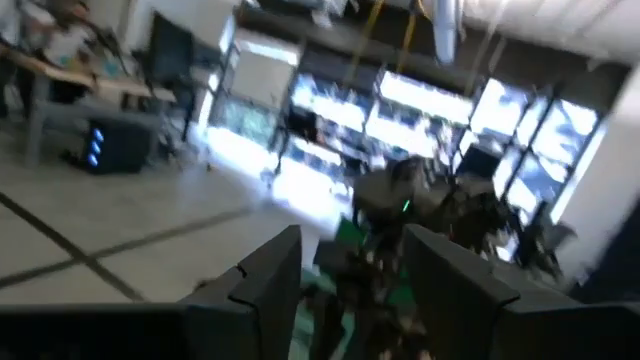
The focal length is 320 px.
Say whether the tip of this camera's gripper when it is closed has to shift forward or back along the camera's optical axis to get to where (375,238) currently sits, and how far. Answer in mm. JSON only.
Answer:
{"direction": "forward", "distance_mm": 251}

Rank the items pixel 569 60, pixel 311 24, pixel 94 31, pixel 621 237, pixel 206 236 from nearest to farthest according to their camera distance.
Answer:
pixel 206 236 < pixel 94 31 < pixel 621 237 < pixel 569 60 < pixel 311 24

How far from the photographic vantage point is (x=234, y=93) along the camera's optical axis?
511.2 centimetres

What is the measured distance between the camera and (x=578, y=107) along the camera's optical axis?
3.956 meters

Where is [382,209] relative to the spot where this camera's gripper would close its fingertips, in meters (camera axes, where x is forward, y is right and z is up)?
(0.231, 0.052, -0.008)

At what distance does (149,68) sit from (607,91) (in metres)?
5.363

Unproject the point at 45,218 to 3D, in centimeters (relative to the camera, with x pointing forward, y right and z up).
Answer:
(215.8, -187.1, -23.7)

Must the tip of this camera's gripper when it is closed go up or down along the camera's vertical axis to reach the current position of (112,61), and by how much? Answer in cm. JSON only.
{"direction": "up", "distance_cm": 123.5}

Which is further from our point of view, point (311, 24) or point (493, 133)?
point (311, 24)

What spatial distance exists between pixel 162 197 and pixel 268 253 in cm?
336.5

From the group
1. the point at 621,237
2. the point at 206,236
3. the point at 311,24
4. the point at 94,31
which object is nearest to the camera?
the point at 206,236

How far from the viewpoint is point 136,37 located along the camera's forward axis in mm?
3927

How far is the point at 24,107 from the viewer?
3.017 meters

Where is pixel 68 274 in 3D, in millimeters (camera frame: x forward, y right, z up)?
(1763, -1402, -502)

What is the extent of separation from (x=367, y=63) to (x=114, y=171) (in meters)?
3.394

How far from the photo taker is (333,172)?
484.2cm

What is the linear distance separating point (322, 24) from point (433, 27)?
1.535 metres

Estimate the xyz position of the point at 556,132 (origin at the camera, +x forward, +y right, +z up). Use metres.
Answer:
(4.037, 2.935, 0.640)

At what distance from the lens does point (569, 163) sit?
4.035 meters

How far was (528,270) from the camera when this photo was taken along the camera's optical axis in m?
1.859

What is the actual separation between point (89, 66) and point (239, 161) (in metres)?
2.351

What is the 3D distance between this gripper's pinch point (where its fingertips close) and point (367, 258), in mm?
224

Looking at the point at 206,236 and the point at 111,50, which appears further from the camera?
the point at 111,50

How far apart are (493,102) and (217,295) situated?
4.820 meters

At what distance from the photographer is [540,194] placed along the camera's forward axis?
4.151m

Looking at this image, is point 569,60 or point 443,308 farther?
point 569,60

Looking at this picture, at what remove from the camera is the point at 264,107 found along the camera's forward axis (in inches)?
197.59
